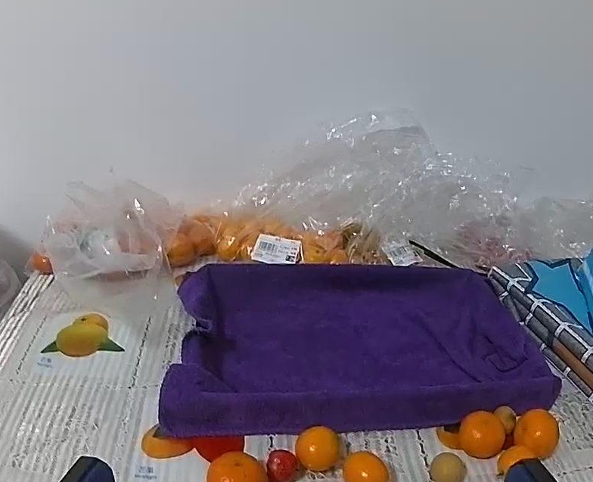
Need the closer of the surface at (7, 359) and the surface at (253, 49) to the camera.
1. the surface at (253, 49)
2. the surface at (7, 359)
Answer: 2.
Need the closer of the surface at (480, 176) and the surface at (211, 23) to the camera.
1. the surface at (480, 176)
2. the surface at (211, 23)
Answer: 2.
please estimate depth for the surface at (298, 242)
1. 312 mm
2. 583 mm
Answer: 2.
From the camera, how far is the surface at (483, 160)?
1. 208 mm
2. 670 mm
3. 374 mm
Answer: 2.
